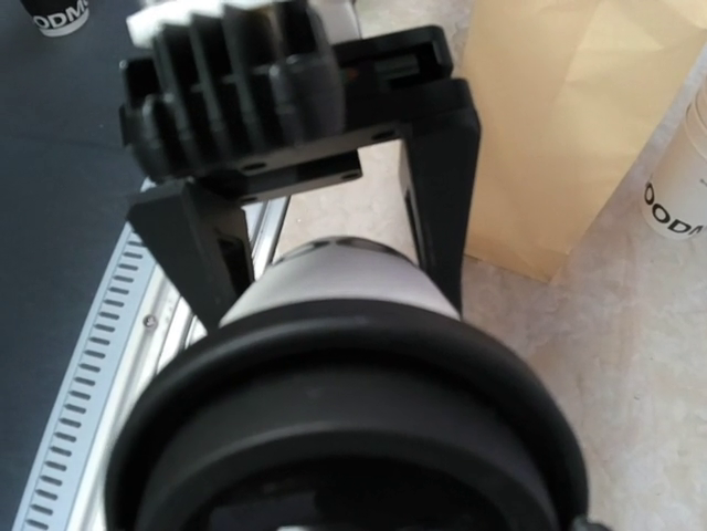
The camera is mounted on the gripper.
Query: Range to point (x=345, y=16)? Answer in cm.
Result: ~16.9 cm.
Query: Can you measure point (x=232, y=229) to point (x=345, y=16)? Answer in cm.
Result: ~8.0 cm.
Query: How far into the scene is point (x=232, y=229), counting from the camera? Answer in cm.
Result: ~19.1 cm.
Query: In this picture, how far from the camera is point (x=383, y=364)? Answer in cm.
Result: ~7.7 cm.
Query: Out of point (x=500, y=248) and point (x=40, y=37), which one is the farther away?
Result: Point (x=40, y=37).
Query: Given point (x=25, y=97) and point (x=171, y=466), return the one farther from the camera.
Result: Point (x=25, y=97).
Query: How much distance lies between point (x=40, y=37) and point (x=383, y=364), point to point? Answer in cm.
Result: ~66.8 cm.
